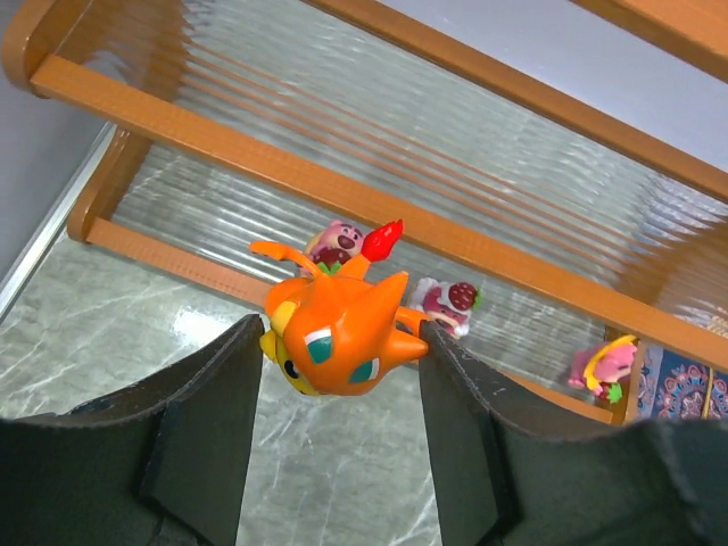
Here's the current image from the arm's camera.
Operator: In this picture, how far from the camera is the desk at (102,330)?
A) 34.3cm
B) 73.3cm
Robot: A
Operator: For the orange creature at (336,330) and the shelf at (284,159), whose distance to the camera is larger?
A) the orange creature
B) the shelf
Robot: B
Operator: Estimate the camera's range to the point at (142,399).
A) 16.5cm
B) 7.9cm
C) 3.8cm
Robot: B
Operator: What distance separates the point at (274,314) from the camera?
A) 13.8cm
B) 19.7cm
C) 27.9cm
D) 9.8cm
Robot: A
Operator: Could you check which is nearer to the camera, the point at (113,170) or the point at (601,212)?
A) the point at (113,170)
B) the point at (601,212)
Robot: A
